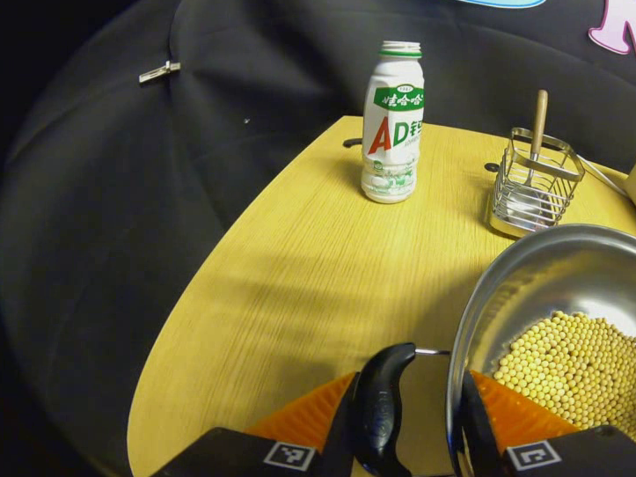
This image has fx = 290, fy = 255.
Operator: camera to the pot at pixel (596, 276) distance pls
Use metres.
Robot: 0.148m, roughly.
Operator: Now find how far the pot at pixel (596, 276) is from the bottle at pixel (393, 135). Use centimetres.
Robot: That's roughly 24.0cm.
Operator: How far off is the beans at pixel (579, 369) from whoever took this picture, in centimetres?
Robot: The depth is 12.0cm.
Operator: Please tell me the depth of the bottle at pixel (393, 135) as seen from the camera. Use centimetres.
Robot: Roughly 24.3cm from the viewpoint.
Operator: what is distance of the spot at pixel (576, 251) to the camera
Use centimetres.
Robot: Depth: 14.7cm.
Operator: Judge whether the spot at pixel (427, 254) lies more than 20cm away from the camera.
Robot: Yes
